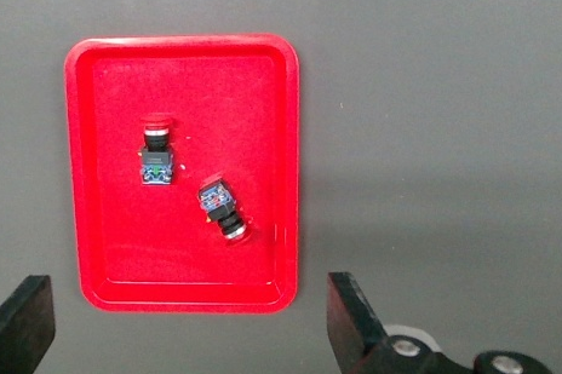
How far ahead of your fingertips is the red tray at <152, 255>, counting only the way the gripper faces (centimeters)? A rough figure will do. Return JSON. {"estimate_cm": 42}
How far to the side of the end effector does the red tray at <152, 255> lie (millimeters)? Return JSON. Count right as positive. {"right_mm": -79}
